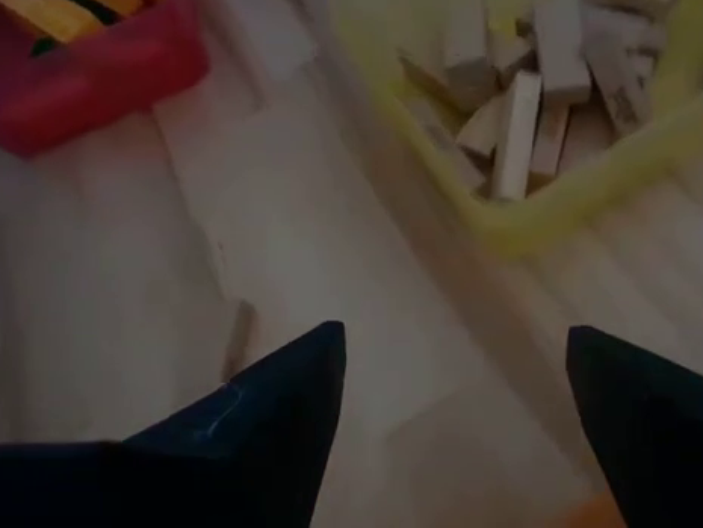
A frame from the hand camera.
[INFO] delta to the tan wooden block @ column 625, row 97 (gripper frame): 4.0 inches right / 1.7 inches up / 7.0 inches forward.
[INFO] fingertips to the yellow tray @ column 517, row 227: 5.3 inches.
